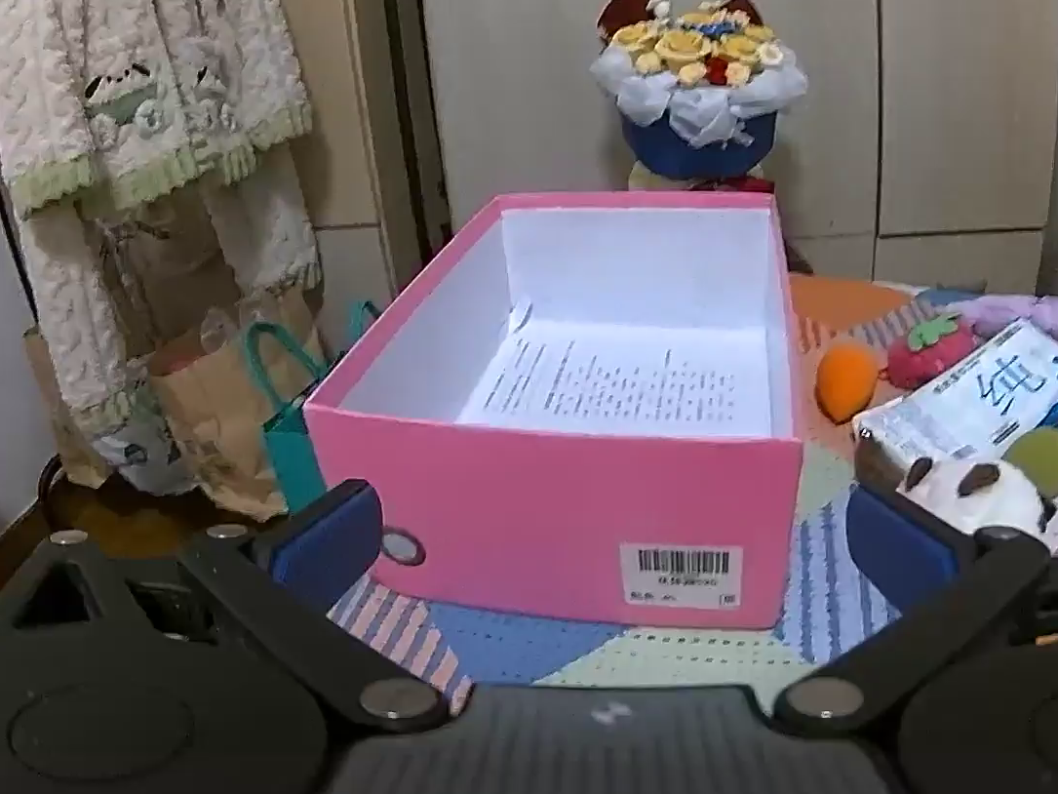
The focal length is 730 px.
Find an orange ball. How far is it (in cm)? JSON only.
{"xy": [850, 373], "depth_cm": 43.1}
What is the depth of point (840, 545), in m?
0.340
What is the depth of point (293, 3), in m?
1.099
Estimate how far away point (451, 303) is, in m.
0.444
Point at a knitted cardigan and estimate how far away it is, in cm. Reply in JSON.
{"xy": [146, 69], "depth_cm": 80.4}
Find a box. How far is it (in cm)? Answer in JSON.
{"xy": [660, 474], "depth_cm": 25.9}
